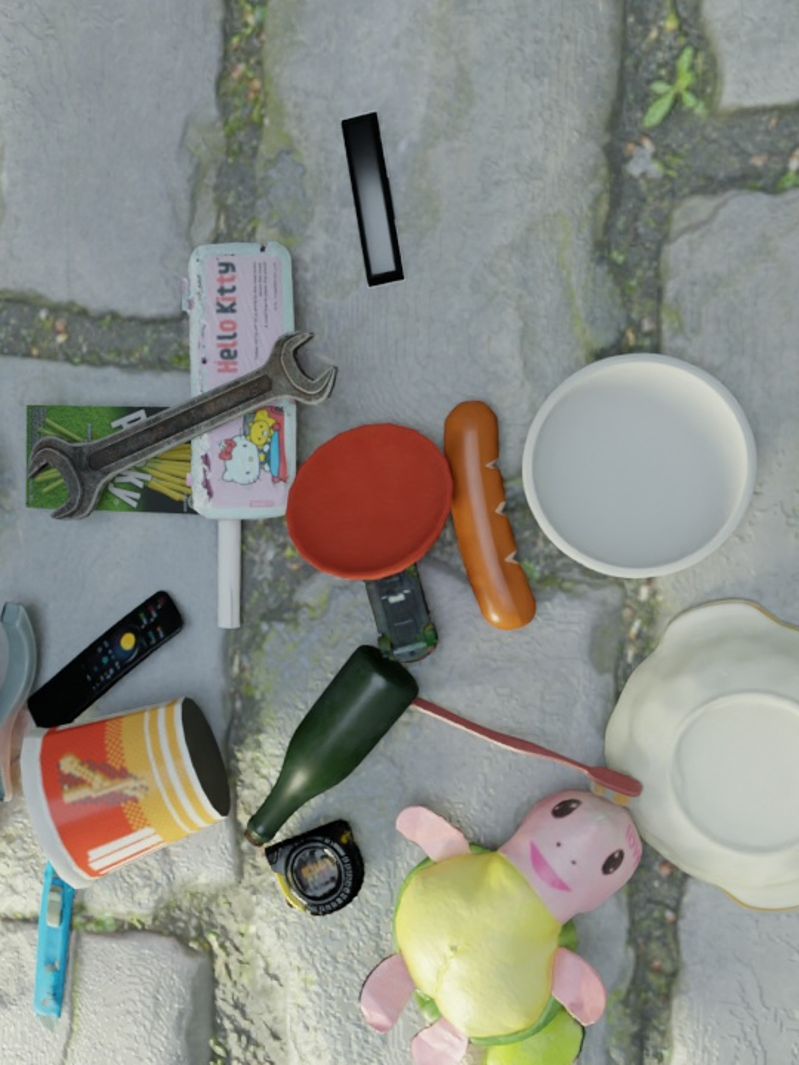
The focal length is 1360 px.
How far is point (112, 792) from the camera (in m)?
0.956
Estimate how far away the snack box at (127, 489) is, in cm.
104.5
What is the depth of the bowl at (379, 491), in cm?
96.5
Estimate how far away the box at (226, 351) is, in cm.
98.9
